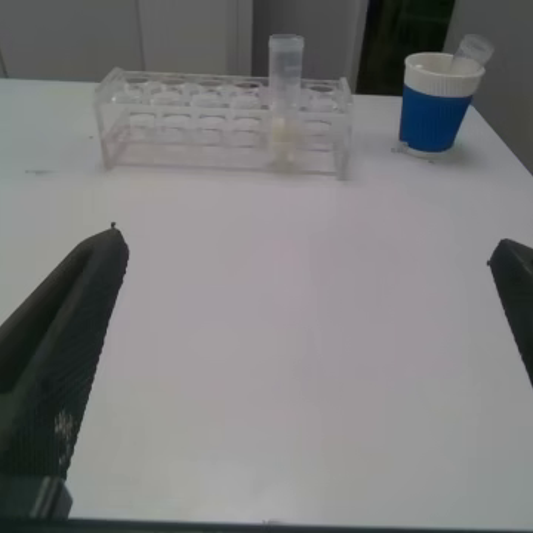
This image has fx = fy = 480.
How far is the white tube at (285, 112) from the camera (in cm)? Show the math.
Real size ≈ 12.2 cm
Edges: (285, 34), (285, 171)
Size in the image = 171 - 34 = 137 px
Depth = focal length * real size / size in the image = 480 * 12.2 / 137 = 42.7 cm
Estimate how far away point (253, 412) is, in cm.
26.2
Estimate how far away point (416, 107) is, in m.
0.486
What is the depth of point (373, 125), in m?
0.579
